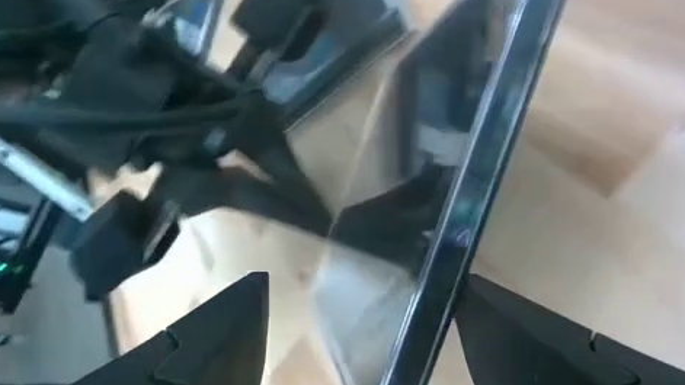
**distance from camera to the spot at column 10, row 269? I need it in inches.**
26.0 inches

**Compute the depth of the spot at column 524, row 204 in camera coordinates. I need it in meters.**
0.185 meters

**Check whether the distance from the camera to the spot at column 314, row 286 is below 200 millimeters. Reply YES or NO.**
NO

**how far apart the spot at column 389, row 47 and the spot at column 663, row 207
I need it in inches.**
6.3 inches

